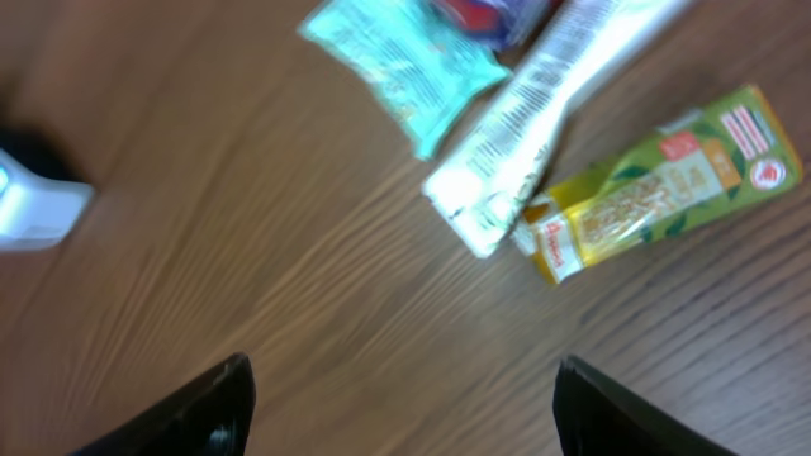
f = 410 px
The approach depth from the fingertips to the pale green packet is about 9 in.
To center on the pale green packet, the arm must translate right.
The gripper-frame vertical offset from the gripper line to the pale green packet comes out to 2 in up.
